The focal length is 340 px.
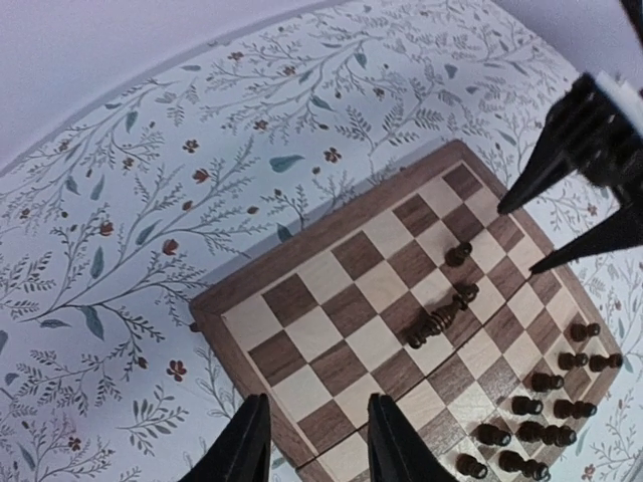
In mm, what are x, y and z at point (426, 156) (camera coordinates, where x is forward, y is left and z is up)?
(297, -98, 73)

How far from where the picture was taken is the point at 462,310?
24.3cm

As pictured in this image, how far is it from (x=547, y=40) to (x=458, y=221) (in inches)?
21.10

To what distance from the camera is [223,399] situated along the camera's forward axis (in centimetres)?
23.5

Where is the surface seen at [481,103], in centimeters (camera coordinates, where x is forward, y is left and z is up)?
(36.3, -19.8, 16.1)

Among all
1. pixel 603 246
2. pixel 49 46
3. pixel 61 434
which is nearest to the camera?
pixel 603 246

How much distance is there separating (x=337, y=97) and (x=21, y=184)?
38.8 centimetres

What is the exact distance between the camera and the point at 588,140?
0.086 meters

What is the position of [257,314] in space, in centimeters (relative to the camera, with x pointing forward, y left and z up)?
(23.7, 4.3, -5.6)

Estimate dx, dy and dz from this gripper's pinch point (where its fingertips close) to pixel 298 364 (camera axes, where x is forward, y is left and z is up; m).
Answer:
(0.131, 0.014, -0.036)

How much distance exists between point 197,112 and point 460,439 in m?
0.389

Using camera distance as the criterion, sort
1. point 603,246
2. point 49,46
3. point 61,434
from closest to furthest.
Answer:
point 603,246 → point 61,434 → point 49,46

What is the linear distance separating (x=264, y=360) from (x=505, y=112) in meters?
0.384

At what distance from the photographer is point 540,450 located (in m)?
0.199

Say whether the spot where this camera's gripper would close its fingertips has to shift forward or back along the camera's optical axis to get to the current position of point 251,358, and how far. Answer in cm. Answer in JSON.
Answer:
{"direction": "forward", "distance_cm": 13.1}

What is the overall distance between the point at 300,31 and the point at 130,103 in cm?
23.7

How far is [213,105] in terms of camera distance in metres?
0.342

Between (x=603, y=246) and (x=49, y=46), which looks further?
(x=49, y=46)

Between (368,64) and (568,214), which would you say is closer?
(568,214)

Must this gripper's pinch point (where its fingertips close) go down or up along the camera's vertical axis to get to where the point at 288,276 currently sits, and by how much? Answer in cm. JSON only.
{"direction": "up", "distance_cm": 2.2}

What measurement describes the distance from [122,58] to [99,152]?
0.137m

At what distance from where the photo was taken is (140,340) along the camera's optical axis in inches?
9.74

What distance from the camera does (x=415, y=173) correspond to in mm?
288

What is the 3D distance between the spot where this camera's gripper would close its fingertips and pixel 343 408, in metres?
0.138

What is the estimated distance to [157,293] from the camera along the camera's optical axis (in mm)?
263

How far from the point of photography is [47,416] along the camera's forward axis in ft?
0.694

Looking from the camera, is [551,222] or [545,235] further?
[551,222]
